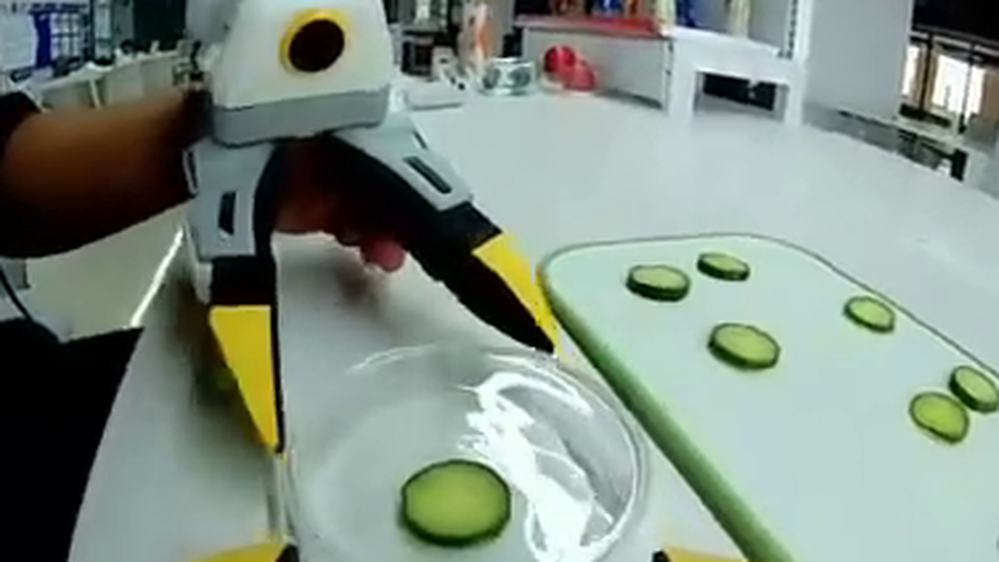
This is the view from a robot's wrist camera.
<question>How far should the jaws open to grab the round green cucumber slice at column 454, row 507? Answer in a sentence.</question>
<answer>The span of the round green cucumber slice at column 454, row 507 from edge to edge is 3.1 centimetres.</answer>
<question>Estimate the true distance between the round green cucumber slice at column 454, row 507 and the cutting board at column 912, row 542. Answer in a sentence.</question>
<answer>A straight line from the round green cucumber slice at column 454, row 507 to the cutting board at column 912, row 542 would be 14.8 centimetres long.</answer>
